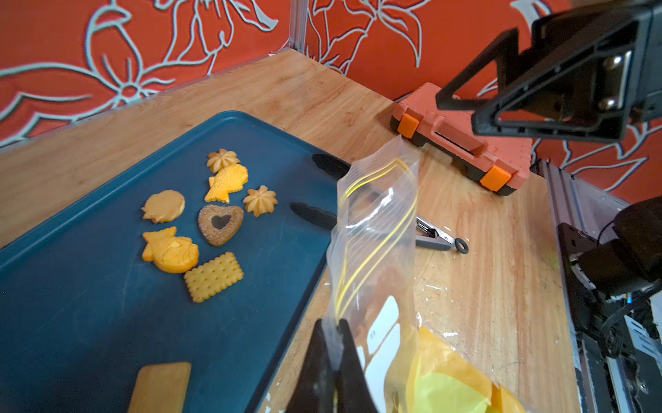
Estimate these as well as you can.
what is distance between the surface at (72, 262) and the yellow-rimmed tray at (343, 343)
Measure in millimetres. No yellow-rimmed tray in view, so I can't say.
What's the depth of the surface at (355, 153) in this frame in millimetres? Roughly 429 mm from the viewpoint.
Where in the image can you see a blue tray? (90, 304)
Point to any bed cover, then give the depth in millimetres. I can't find the bed cover in this picture.
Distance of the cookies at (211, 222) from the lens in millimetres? Looks like 267 mm.
